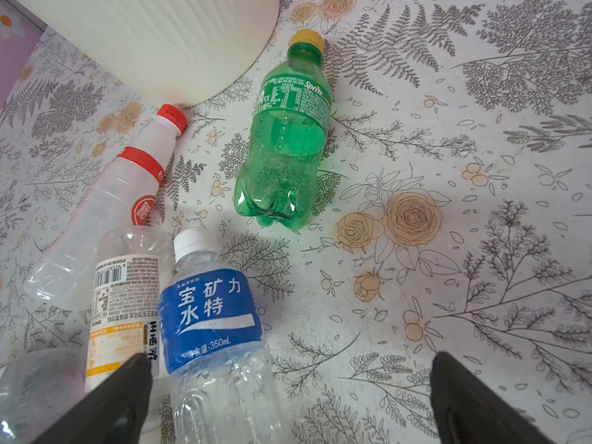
[INFO] hand-frame displacement to the Pocari Sweat bottle at column 225, row 417 (millimeters): 33 to the left / 77 down / 29 forward
[INFO] hand-frame displacement to the green soda bottle at column 277, row 182 (millimeters): 7 to the left / 11 up / 126 forward
